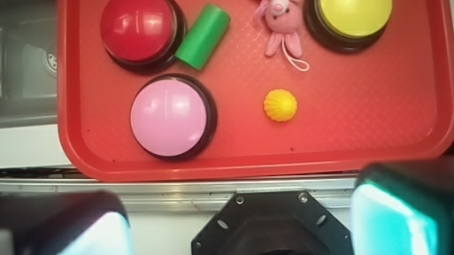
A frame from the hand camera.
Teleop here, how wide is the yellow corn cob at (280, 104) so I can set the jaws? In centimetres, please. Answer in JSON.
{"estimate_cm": 3.2}
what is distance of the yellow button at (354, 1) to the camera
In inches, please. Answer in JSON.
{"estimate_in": 10.7}
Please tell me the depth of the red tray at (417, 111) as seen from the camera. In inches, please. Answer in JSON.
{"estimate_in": 12.0}
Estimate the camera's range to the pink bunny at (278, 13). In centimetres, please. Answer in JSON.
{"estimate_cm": 27.5}
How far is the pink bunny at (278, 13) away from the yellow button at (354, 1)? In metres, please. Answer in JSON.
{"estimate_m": 0.073}
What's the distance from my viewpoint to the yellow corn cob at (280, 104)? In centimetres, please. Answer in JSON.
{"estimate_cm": 28.5}
